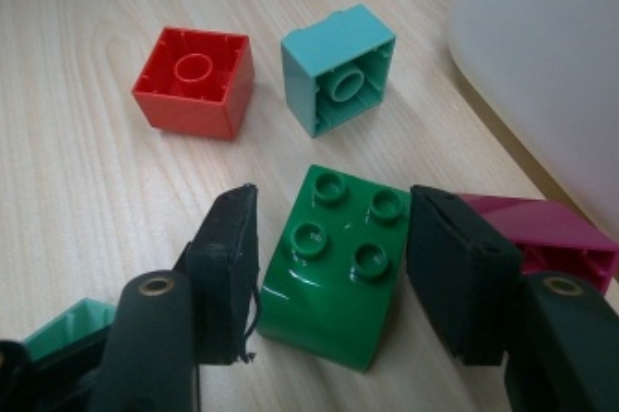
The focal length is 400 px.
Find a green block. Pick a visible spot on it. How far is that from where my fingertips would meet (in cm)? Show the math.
Where the fingertips would meet: at (330, 213), depth ≈ 11.2 cm
Green block: at (333, 270), depth ≈ 10.2 cm
Ahead = object depth − fingertip depth = 10.2 − 11.2 = -1.0 cm
Right of the fingertips ≈ 0.0 cm
Down from the fingertips ≈ 1.4 cm
Distance = √(ahead² + right² + down²) = √((-1.0)² + 0.0² + 1.4²) = 1.7 cm
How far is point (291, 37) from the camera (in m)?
0.13
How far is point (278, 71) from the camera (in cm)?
16.1
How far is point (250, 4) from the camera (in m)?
0.18
